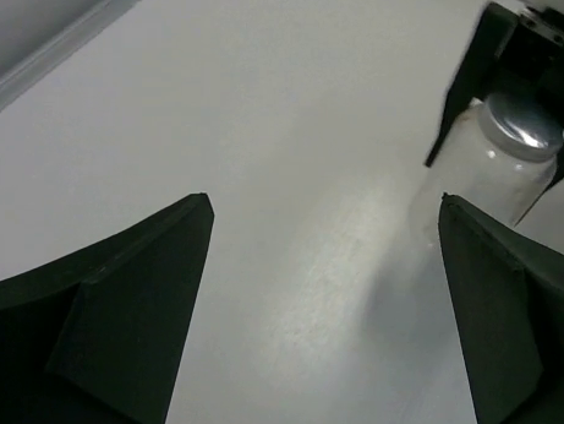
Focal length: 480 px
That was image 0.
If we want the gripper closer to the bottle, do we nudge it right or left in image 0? right
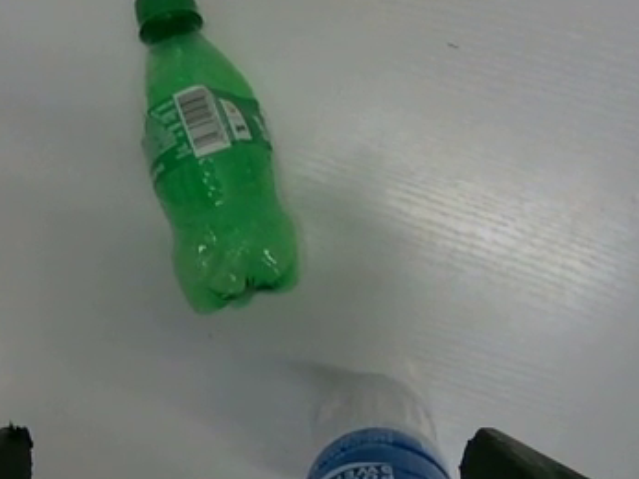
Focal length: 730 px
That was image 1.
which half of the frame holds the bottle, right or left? left
